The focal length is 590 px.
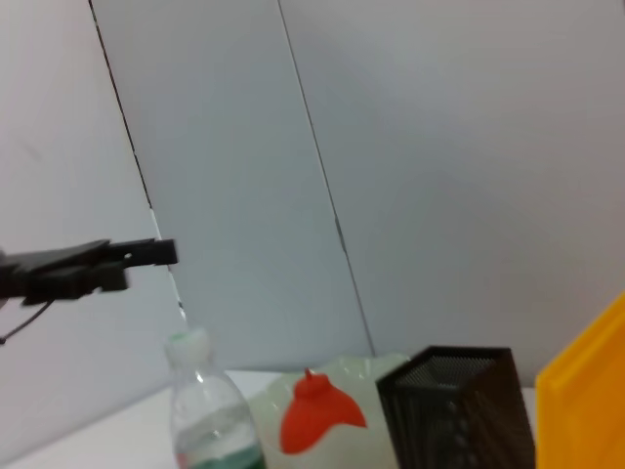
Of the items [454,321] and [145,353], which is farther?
[145,353]

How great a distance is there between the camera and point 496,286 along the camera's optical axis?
0.654 metres

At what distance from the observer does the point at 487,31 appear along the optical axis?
590 mm

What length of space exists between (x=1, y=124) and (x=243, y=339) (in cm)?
49.8

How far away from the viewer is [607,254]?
1.855 ft

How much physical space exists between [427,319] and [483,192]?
182mm

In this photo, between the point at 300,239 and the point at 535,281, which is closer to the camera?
the point at 535,281

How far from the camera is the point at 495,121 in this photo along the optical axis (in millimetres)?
607

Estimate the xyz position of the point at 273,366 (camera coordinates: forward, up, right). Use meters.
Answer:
(0.952, -0.211, -0.073)

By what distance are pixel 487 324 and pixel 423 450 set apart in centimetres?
29.3

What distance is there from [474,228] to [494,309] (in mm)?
94

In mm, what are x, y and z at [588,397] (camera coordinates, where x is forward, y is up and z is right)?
(345, -93, 155)

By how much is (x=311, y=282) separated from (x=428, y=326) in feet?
0.636

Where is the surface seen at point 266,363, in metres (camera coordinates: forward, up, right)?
(0.964, -0.209, -0.086)

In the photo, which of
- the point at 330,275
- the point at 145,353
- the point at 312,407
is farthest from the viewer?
the point at 145,353

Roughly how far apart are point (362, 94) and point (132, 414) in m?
0.604

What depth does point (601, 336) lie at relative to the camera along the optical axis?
0.374 meters

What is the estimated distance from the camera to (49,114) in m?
0.955

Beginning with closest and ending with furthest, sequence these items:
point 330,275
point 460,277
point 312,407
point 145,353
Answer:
point 312,407
point 460,277
point 330,275
point 145,353

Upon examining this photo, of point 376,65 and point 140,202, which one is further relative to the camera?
point 140,202

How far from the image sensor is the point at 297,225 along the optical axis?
0.839 m

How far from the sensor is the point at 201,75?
0.894 meters

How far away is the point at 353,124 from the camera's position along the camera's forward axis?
2.397 feet
